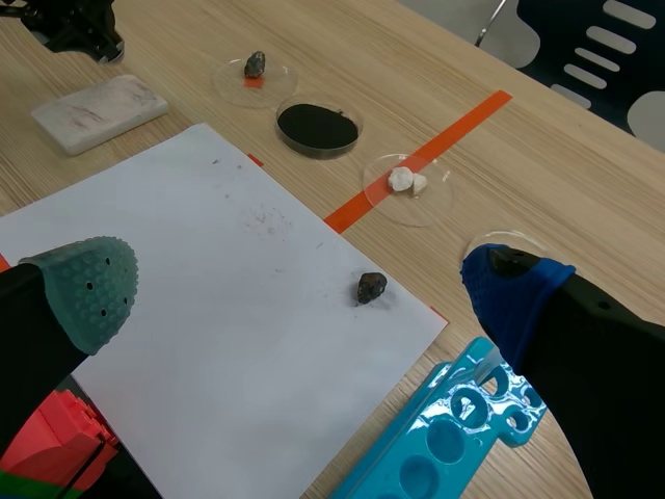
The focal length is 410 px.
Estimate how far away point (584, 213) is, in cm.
39.9
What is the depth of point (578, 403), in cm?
7.9
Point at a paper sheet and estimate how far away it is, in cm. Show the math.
Location: (209, 301)
Edges: (103, 413), (289, 194)
Size in pixels = sqrt((289 - 103)**2 + (413 - 194)**2) = 287 px
True size ~ 21.1 cm
Distance from the camera = focal length * true size / size in pixels = 410 * 21.1 / 287 = 30.1 cm
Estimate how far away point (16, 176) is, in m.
0.330
